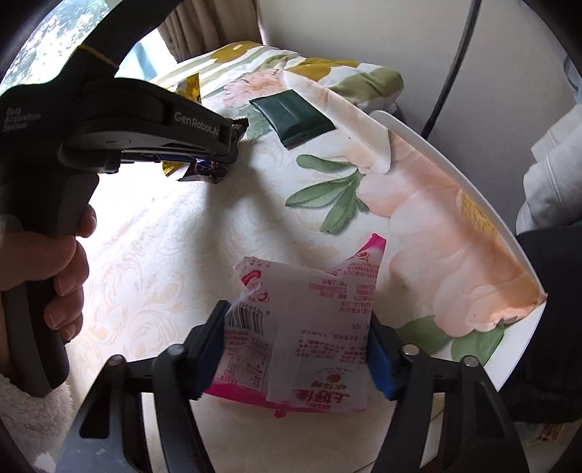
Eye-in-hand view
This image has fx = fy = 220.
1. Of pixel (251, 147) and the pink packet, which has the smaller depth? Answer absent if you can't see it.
the pink packet
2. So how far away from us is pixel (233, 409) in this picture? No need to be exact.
100 mm
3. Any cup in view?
no
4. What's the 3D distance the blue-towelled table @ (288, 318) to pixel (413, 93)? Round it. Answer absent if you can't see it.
absent
